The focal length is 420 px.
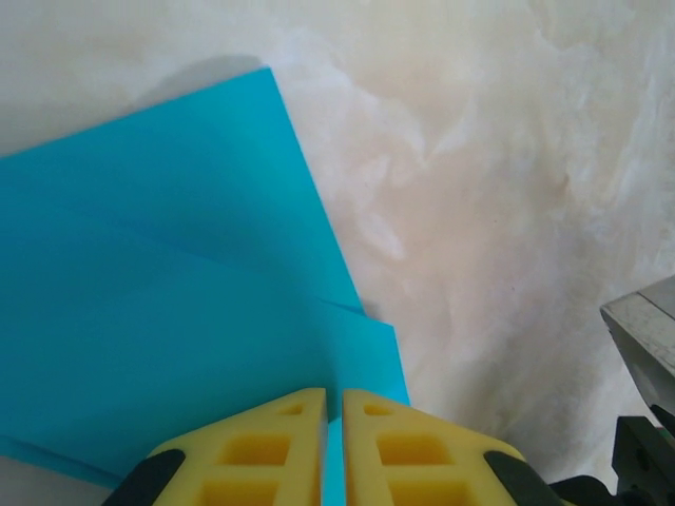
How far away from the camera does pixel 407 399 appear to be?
11.2 centimetres

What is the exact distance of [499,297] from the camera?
13.3 centimetres

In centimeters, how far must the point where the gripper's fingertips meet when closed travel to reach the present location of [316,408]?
1.6

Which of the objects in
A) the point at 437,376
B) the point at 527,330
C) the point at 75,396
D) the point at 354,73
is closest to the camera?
the point at 75,396

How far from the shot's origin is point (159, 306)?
0.067 meters

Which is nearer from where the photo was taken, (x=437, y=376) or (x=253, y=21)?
(x=253, y=21)

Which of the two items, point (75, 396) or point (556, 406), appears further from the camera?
point (556, 406)

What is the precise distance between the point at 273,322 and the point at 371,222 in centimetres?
3.4

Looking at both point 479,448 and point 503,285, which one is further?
point 503,285

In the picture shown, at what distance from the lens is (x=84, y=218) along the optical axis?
0.192 feet

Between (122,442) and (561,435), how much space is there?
0.177m

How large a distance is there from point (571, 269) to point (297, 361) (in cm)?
12.6

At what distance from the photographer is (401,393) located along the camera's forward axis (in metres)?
0.109

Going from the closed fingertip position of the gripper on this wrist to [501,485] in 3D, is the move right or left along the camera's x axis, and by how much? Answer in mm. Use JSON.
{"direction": "right", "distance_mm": 22}

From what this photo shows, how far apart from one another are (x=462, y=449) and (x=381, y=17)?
3.45 inches

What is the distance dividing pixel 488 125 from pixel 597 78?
0.070 meters

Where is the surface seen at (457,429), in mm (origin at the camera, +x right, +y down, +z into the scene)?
(22, 30, 72)

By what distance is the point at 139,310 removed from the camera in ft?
0.213

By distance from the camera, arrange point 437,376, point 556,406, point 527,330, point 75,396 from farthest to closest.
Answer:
point 556,406 > point 527,330 > point 437,376 > point 75,396

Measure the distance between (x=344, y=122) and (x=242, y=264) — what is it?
38mm

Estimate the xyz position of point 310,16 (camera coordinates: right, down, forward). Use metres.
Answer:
(-0.004, -0.047, 0.081)

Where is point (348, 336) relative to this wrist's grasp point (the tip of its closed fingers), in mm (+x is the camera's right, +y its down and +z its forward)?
(3, -16, 0)

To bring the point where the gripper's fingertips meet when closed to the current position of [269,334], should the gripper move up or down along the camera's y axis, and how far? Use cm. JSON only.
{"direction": "up", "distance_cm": 1.9}

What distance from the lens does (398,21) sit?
94 millimetres

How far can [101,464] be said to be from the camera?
6.7 cm

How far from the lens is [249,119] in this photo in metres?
0.075

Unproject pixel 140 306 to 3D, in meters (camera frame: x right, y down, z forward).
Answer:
(-0.030, 0.008, 0.065)
